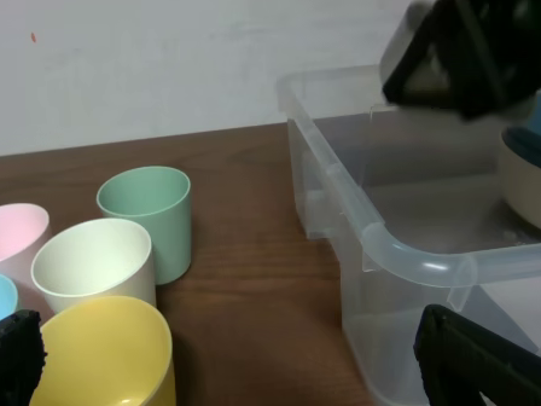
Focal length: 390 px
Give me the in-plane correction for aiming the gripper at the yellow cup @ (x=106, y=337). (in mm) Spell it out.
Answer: Left by sixty-six millimetres and down by one hundred five millimetres.
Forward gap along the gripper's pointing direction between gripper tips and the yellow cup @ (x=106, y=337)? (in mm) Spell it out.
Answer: Ninety-five millimetres.
